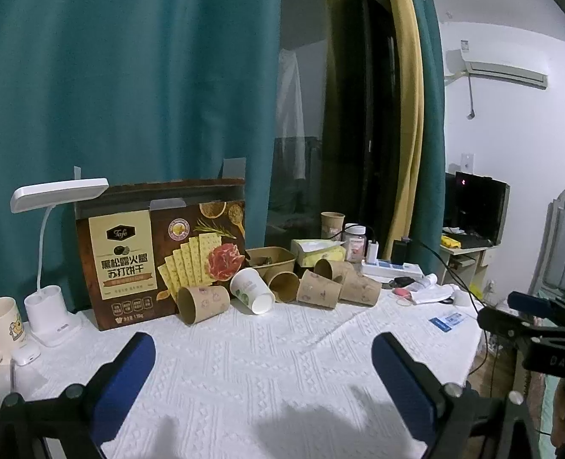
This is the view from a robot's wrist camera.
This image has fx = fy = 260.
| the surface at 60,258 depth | 41.0 cm |
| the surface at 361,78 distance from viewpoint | 119.8 cm |
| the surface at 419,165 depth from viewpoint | 111.6 cm |
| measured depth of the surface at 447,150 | 192.6 cm |
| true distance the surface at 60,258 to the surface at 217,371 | 41.8 cm |
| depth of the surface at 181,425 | 23.4 cm |
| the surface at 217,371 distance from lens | 34.3 cm |
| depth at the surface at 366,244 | 84.1 cm |
